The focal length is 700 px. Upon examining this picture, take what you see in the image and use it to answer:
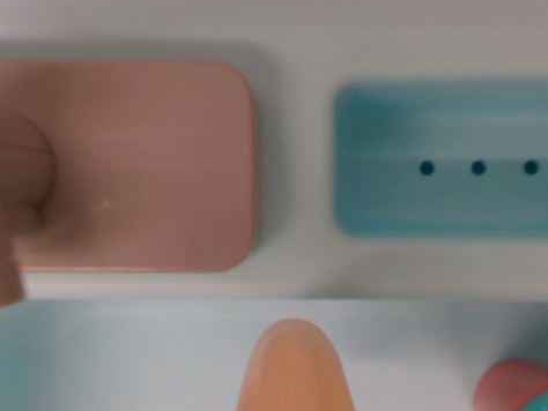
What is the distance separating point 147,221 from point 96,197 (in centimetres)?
1.3

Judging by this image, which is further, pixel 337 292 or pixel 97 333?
pixel 97 333

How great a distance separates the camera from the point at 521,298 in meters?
0.182

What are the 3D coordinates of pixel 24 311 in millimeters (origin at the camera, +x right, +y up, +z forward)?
(-79, -34, 228)

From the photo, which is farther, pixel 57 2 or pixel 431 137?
pixel 431 137

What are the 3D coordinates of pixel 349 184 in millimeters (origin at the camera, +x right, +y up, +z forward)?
(24, 7, 220)

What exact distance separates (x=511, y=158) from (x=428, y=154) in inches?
1.02

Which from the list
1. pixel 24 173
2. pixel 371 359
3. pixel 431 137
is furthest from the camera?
pixel 371 359

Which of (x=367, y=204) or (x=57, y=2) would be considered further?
(x=367, y=204)

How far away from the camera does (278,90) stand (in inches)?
7.11

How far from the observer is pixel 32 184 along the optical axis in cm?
15.8

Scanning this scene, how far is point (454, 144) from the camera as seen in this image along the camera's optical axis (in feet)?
0.720

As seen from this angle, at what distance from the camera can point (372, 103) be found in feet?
0.667

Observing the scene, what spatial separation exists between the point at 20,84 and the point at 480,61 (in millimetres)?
112

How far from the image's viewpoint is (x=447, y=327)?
0.238m

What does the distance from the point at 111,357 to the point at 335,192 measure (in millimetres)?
104

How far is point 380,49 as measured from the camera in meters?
0.180

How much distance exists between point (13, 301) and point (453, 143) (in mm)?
138

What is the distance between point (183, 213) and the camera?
0.168 meters

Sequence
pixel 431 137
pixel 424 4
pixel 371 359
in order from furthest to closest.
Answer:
1. pixel 371 359
2. pixel 431 137
3. pixel 424 4

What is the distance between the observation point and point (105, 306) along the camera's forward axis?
245 millimetres

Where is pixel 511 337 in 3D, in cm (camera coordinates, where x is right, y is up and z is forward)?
(8.1, -4.5, 23.7)

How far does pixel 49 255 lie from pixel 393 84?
0.315ft
